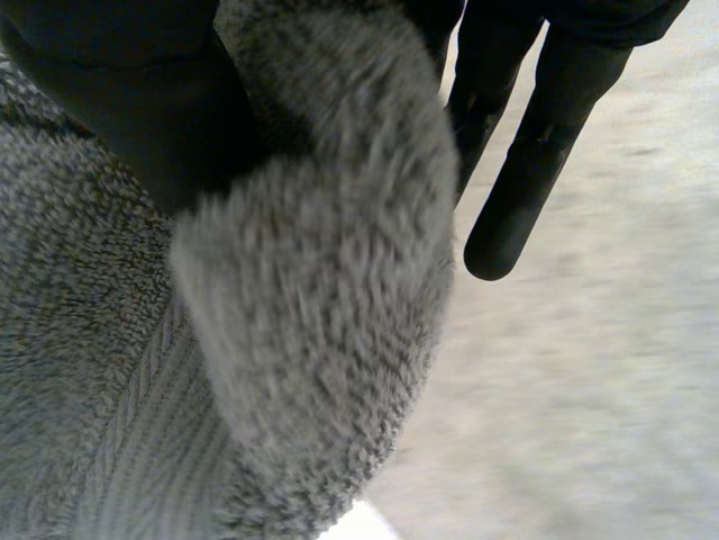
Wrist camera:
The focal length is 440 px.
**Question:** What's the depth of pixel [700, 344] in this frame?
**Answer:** Around 50 centimetres.

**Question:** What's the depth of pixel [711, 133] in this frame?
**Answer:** Around 55 centimetres.

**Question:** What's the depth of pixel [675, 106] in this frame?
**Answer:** Around 57 centimetres.

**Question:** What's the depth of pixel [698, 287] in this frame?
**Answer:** Around 52 centimetres.

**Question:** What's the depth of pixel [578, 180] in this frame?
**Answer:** Around 58 centimetres.

